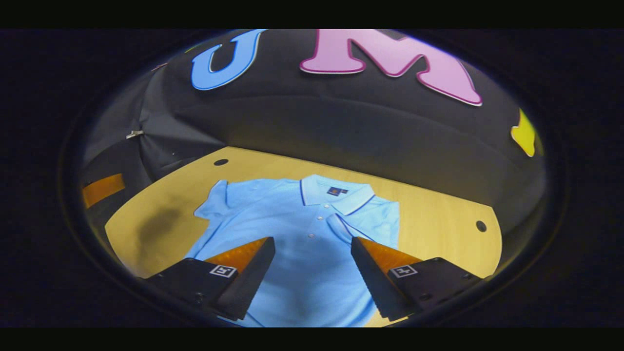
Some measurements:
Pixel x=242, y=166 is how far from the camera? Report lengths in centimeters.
45.7

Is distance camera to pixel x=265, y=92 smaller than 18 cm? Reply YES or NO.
NO

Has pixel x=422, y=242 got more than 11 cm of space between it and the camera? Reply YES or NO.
YES

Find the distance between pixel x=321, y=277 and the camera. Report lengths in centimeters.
18.6

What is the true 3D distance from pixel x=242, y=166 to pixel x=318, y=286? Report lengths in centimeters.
41.9

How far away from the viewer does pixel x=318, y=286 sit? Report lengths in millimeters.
174

